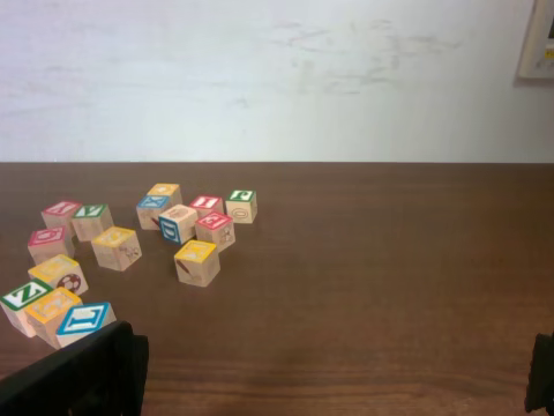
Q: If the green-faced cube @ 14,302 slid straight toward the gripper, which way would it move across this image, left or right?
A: Right.
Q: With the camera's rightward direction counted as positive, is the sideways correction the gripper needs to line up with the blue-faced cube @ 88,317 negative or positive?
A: Negative.
